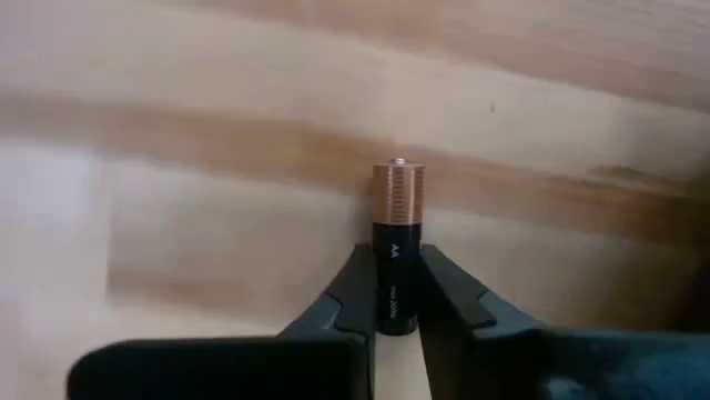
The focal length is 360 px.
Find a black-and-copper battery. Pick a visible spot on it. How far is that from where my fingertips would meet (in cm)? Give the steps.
Where the fingertips would meet: pixel (398, 263), depth: about 10.9 cm
Black-and-copper battery: pixel (397, 176), depth: about 9.7 cm
Ahead = object depth - fingertip depth = 9.7 - 10.9 = -1.2 cm
Right of the fingertips: about -0.1 cm
Down from the fingertips: about -2.5 cm
Distance = sqrt(ahead^2 + right^2 + down^2) = sqrt((-1.2)^2 + (-0.1)^2 + (-2.5)^2) = 2.8 cm
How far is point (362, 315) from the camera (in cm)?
6.5
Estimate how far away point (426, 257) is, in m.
0.096
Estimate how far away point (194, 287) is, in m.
0.109
